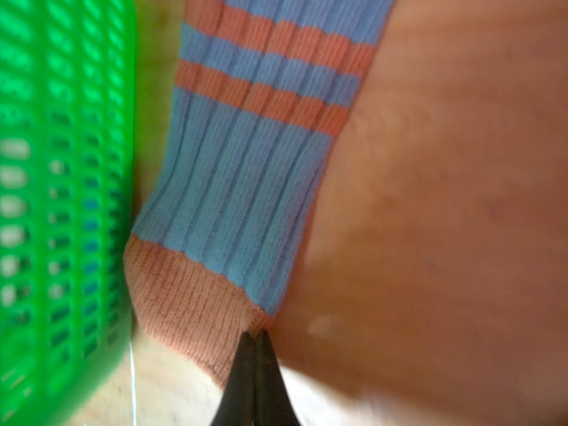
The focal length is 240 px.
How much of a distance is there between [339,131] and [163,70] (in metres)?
0.09

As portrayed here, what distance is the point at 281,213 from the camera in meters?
0.09

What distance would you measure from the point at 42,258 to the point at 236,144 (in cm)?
7.4

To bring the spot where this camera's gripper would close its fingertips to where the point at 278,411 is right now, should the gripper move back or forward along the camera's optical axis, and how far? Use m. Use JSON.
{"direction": "back", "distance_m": 0.034}

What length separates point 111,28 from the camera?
0.09 m

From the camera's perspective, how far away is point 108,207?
96 millimetres

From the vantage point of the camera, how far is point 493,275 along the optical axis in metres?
0.08

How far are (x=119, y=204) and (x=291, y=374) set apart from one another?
0.10 m

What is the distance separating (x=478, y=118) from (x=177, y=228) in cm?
11.1

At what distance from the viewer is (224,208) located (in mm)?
94

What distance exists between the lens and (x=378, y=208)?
8.8 centimetres

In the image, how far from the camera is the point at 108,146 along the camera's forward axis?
9.4cm

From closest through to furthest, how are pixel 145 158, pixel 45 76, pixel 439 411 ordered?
pixel 45 76 < pixel 439 411 < pixel 145 158

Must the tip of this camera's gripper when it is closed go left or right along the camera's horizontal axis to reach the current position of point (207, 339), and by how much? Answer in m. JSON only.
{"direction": "left", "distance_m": 0.021}

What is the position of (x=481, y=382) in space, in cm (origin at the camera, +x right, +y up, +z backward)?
(6.0, -4.8, -8.2)

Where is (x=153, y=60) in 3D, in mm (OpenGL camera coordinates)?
(-64, 69, -108)

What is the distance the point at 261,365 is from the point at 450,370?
0.06 metres

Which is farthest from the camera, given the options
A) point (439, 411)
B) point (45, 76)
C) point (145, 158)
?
point (145, 158)

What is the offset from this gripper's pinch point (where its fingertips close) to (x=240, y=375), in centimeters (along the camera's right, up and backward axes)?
(-0.2, 0.4, 2.5)

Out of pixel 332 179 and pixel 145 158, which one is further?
pixel 145 158

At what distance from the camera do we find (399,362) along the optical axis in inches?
3.47

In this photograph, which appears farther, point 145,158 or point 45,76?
point 145,158

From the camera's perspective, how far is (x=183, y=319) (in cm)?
9.8

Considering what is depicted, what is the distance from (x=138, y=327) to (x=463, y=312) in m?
0.14

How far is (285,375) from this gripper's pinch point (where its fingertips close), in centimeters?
1.7

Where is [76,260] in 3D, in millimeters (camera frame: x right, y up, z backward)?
(-78, -17, -81)
